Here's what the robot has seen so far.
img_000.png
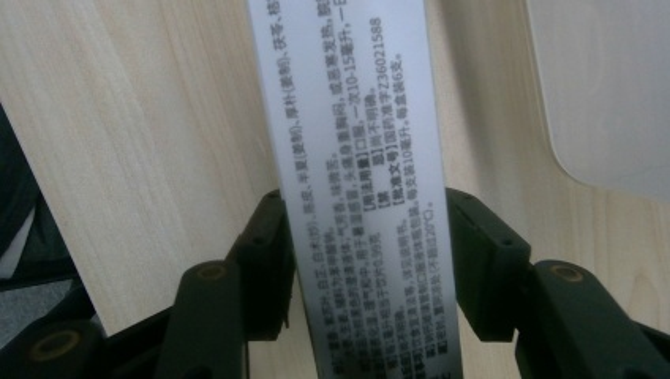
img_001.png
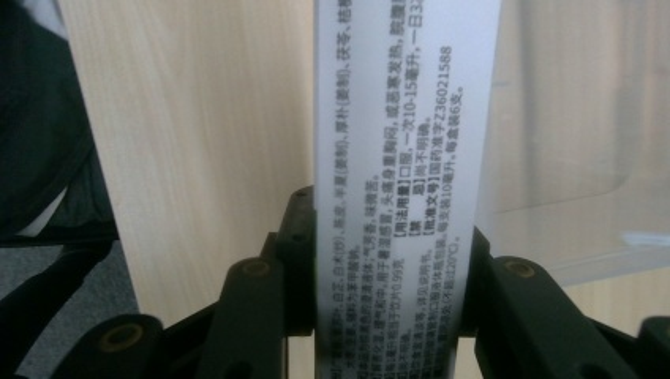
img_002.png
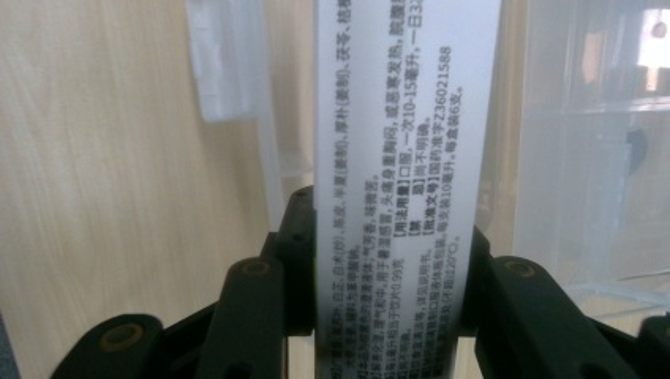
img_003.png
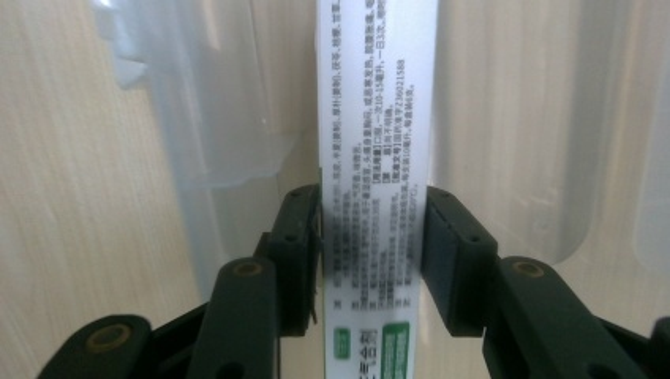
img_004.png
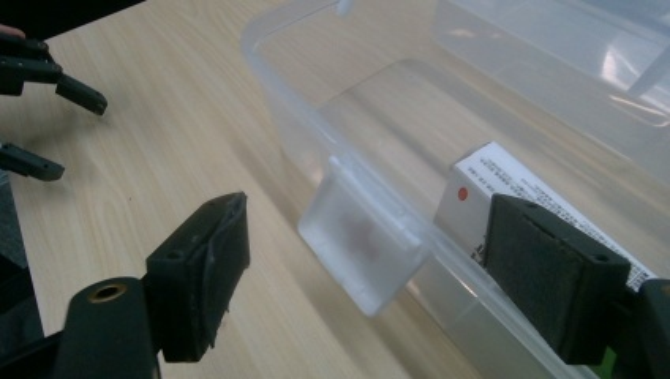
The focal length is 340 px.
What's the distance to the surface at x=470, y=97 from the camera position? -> 321 mm
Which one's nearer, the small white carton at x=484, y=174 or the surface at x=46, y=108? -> the small white carton at x=484, y=174
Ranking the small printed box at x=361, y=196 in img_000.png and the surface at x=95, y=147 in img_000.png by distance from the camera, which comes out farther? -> the surface at x=95, y=147 in img_000.png
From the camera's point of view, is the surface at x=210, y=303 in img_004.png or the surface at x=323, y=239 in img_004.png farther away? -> the surface at x=323, y=239 in img_004.png
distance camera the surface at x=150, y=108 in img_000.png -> 142 mm
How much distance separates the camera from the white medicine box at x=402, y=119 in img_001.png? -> 60 mm
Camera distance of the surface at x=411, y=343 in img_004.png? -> 216 mm
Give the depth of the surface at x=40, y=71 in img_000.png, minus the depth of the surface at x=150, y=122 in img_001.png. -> -93 mm
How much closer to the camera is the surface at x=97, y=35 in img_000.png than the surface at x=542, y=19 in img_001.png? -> 107 mm
